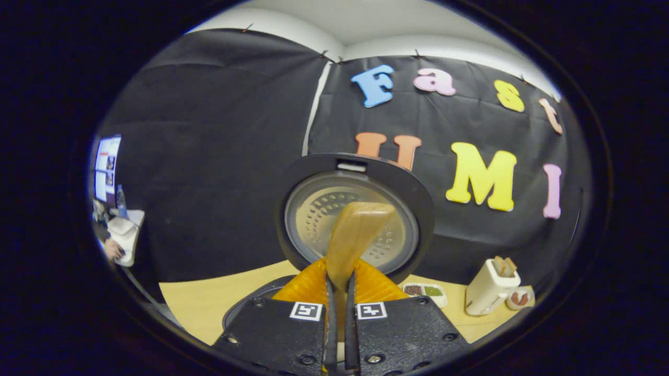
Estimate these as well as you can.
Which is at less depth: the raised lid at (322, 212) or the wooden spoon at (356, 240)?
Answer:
The wooden spoon
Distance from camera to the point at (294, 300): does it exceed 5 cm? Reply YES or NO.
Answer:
YES
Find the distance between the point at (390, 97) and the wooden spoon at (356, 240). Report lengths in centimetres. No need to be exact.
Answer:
90 cm
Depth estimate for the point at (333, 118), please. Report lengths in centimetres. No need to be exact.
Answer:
85 cm
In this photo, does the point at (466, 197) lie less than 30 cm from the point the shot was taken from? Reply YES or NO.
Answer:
NO
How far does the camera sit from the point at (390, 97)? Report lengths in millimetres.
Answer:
717 mm
